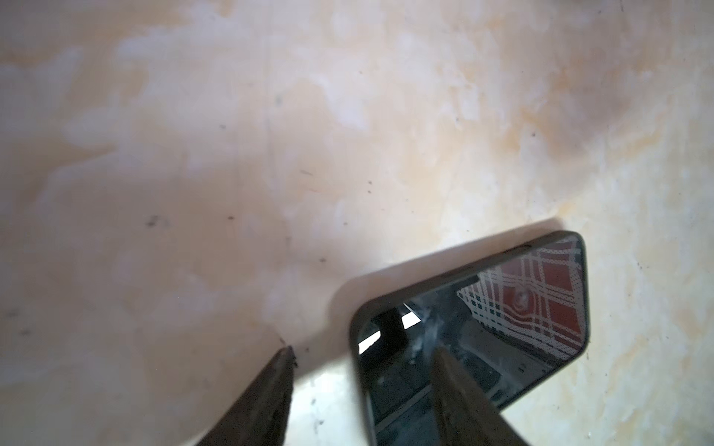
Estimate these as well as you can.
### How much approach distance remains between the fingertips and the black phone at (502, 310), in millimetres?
37 mm.

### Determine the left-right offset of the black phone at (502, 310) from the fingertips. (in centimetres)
Right by 7.6 cm.

